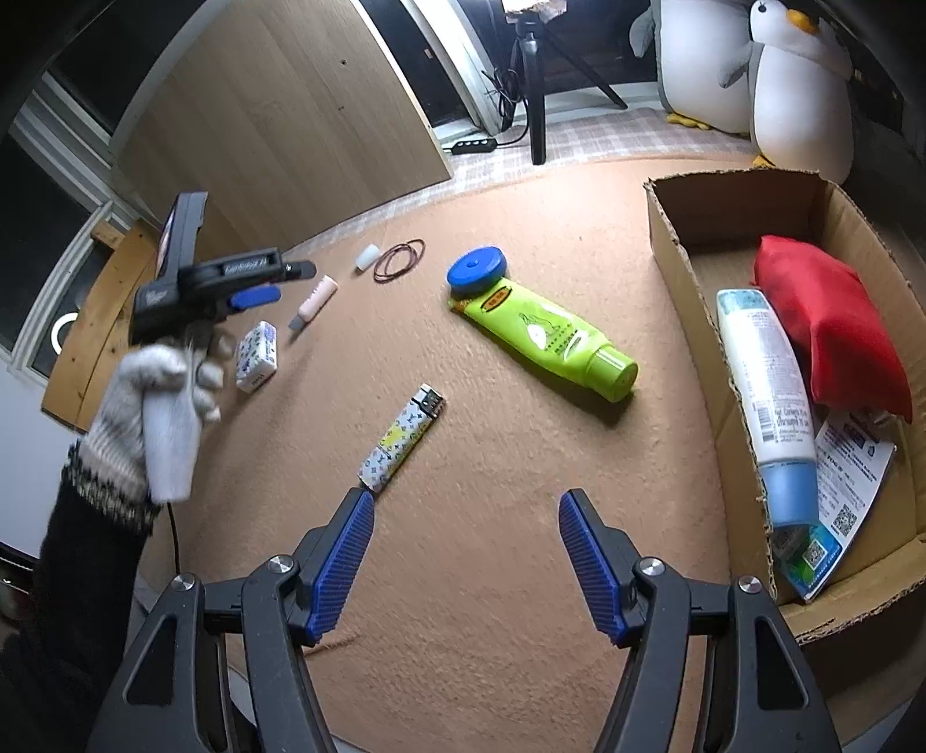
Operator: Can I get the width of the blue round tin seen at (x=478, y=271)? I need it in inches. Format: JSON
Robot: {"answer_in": 2.0}
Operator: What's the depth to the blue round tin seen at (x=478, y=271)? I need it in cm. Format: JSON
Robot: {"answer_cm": 26.5}
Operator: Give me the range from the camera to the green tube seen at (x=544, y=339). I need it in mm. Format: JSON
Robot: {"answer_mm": 221}
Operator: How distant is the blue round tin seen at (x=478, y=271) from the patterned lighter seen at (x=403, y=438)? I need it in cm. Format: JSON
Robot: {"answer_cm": 13.9}
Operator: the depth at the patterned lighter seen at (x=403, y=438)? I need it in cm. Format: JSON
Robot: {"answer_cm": 24.2}
